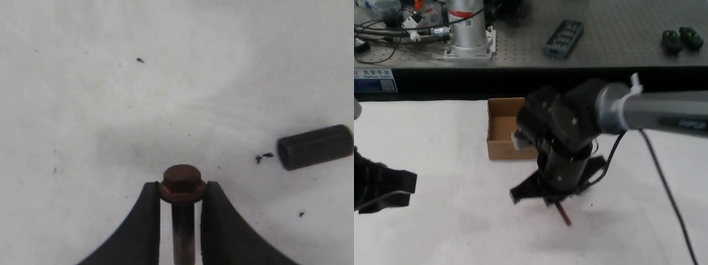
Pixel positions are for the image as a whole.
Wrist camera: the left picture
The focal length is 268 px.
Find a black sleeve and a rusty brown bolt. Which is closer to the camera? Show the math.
Black sleeve: at (315, 146), depth ≈ 15.1 cm
Rusty brown bolt: at (182, 183), depth ≈ 10.1 cm
Depths: 10.1 < 15.1
Answer: rusty brown bolt
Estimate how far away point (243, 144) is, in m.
0.163
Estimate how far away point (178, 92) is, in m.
0.156
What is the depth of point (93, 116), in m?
0.156
